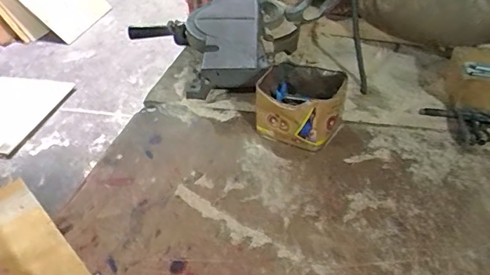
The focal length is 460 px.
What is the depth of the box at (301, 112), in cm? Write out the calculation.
Edge pixels: (255, 105), (344, 105)
Real size ≈ 13.8 cm
Size in the image = 344 - 255 = 89 px
Depth = focal length * real size / size in the image = 460 * 13.8 / 89 = 71.3 cm
